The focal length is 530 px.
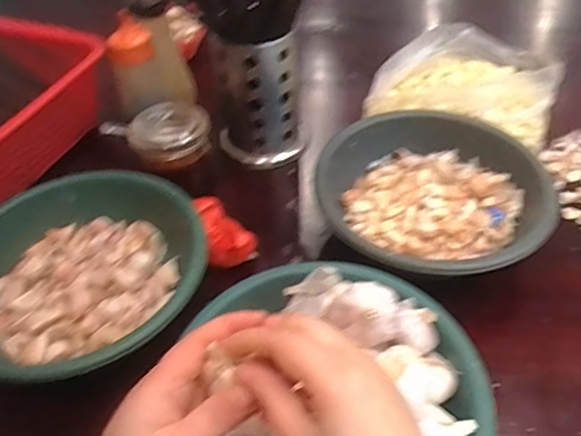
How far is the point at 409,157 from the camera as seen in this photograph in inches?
24.26

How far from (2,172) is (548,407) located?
581 millimetres

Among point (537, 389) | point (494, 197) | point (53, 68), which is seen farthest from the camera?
point (53, 68)

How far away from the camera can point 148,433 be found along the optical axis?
0.284m

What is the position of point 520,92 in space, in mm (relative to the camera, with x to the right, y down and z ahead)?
(282, -153, 650)

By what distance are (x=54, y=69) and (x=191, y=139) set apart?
1.044 feet

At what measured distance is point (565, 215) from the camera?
583mm

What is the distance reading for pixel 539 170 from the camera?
52.5 cm

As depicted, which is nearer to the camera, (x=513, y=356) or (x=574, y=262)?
(x=513, y=356)

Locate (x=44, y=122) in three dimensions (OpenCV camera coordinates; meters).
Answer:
(-0.282, -0.109, 0.608)

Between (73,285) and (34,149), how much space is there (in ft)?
0.661

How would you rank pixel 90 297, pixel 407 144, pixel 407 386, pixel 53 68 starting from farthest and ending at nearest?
pixel 53 68 > pixel 407 144 > pixel 90 297 > pixel 407 386

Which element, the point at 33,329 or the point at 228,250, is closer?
the point at 33,329

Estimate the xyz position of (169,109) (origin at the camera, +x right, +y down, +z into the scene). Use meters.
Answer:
(-0.139, -0.125, 0.607)

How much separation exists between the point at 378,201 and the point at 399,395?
326 mm

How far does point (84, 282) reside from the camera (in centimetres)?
50.8

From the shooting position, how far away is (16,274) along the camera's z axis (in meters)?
0.512

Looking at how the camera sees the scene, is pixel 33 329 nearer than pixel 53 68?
Yes

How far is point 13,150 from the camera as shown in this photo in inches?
22.70

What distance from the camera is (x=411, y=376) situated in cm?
35.9

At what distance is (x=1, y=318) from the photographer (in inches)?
18.95

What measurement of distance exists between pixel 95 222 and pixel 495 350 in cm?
41.5

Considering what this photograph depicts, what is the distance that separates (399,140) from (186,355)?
0.399 meters
